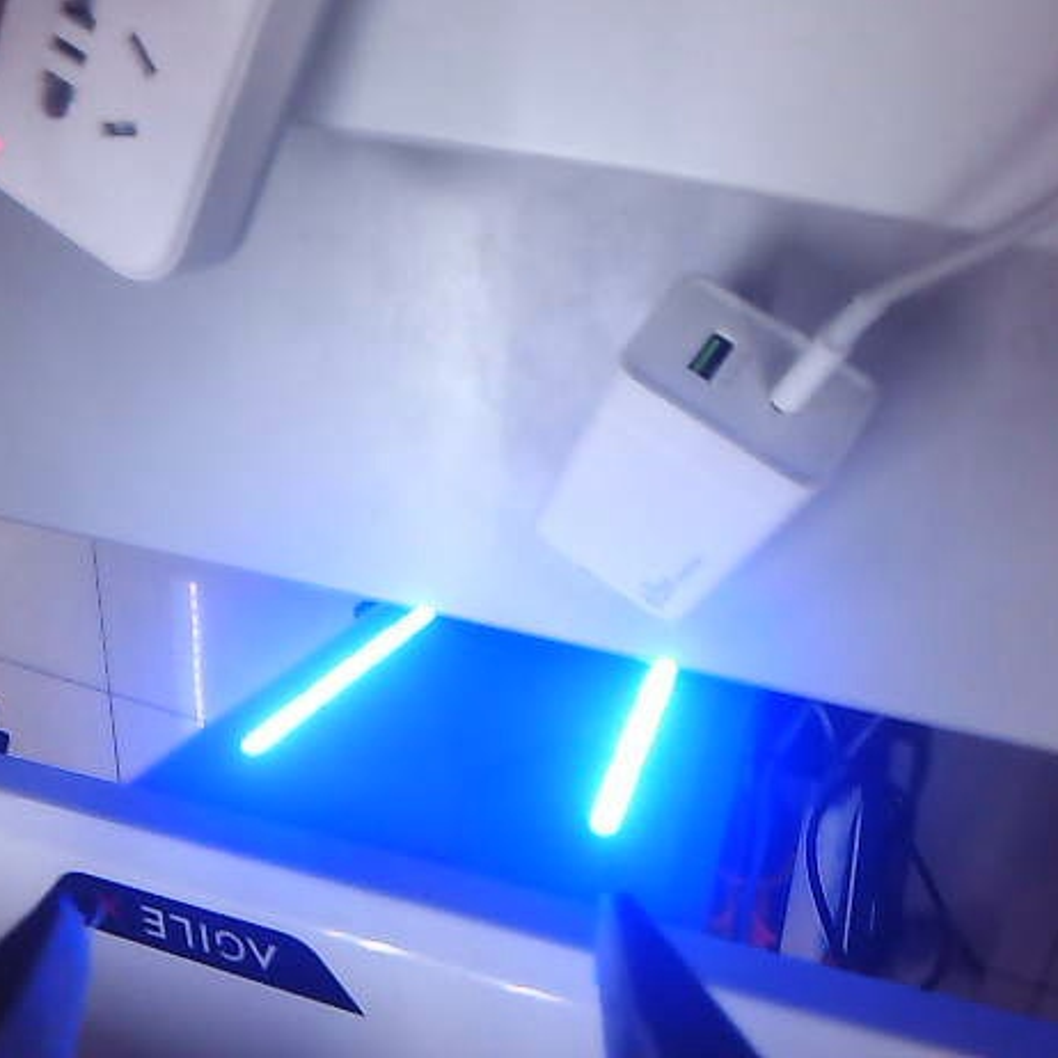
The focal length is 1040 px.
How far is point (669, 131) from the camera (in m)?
0.178
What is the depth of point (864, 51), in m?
0.162
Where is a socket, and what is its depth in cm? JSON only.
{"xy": [131, 97], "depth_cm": 18.8}
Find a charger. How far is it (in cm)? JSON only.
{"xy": [701, 449], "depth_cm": 19.7}
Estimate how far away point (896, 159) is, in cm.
16.5
